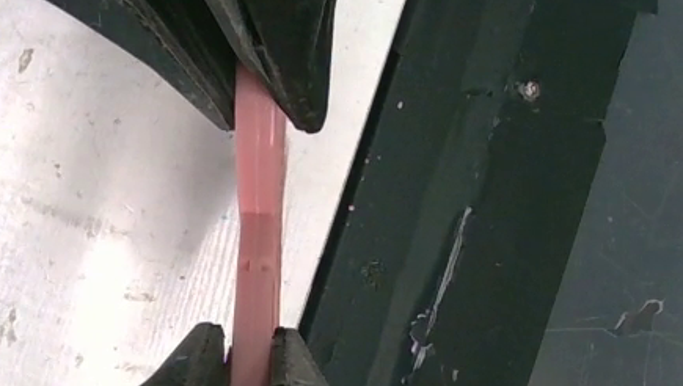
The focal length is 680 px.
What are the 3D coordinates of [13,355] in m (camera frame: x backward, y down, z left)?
(-0.280, 0.071, 0.144)

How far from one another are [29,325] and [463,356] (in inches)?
8.63

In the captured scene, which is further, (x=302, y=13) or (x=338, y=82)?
(x=338, y=82)

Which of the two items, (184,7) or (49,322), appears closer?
(184,7)

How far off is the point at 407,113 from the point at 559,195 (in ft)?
0.331

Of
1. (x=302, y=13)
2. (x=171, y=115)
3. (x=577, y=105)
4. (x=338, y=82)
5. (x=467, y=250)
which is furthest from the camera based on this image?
(x=577, y=105)

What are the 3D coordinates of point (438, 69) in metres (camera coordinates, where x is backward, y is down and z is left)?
(-0.361, -0.062, -0.048)

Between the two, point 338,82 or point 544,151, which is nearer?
point 338,82

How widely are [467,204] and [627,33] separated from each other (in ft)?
0.453

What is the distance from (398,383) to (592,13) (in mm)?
227

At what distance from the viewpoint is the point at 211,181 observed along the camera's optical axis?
1.035ft

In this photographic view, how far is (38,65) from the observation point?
288 mm

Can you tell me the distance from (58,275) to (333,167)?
0.458ft

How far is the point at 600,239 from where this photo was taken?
397mm

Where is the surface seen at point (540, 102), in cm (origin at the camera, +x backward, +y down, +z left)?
(-38.2, -4.7, -10.5)

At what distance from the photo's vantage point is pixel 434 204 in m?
0.358

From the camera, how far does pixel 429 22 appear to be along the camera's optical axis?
1.180 ft

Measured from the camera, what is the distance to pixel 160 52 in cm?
13.2

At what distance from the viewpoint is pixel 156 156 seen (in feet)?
1.004

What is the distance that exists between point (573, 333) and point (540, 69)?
0.147 m

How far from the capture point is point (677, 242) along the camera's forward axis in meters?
0.420

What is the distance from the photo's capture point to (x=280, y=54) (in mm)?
126

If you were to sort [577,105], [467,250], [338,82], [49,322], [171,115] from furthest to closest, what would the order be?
[577,105]
[467,250]
[338,82]
[171,115]
[49,322]
